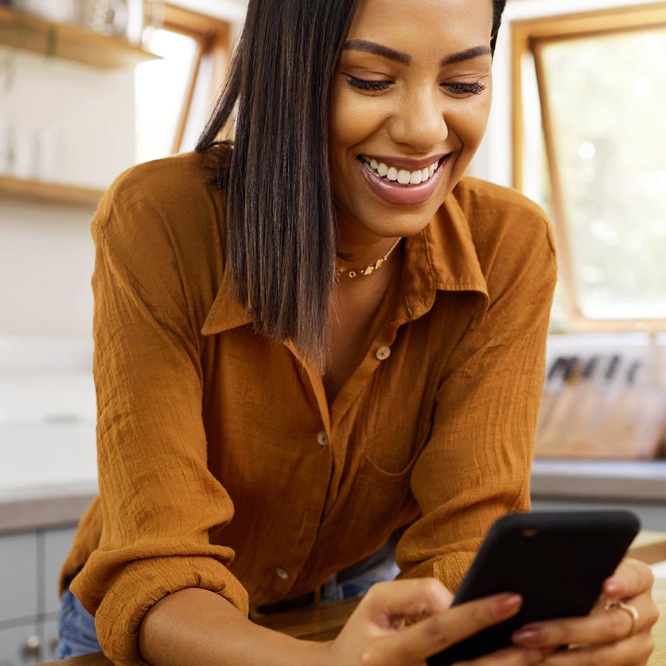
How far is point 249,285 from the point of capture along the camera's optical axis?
1120 millimetres

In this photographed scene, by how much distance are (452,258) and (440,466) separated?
0.22 metres

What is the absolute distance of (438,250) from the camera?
1256 millimetres

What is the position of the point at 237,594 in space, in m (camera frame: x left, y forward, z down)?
(0.08, 1.03, 0.22)

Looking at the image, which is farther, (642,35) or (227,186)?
(642,35)

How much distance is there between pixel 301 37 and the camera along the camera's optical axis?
43.2 inches

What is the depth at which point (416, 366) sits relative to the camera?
125cm

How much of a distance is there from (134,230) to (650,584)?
1.87 ft

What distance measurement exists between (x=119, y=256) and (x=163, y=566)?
0.98 feet

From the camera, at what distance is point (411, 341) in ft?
4.14

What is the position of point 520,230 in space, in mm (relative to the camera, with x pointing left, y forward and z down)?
(-210, 1336, -115)

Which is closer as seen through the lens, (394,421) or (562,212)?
(394,421)

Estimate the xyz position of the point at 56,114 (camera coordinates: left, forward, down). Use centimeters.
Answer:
(76, 328, -60)

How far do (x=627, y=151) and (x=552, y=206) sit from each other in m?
0.31

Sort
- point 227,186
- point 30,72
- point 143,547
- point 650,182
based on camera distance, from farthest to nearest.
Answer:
point 650,182
point 30,72
point 227,186
point 143,547

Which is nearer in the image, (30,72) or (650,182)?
(30,72)

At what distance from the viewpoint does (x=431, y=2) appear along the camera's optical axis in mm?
1068

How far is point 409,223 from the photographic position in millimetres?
1143

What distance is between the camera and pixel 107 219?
1157mm

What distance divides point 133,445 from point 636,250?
3.08 metres

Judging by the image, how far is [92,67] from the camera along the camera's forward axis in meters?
3.38

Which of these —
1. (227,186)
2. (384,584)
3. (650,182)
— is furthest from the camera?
(650,182)

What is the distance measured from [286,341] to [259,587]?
1.05 feet
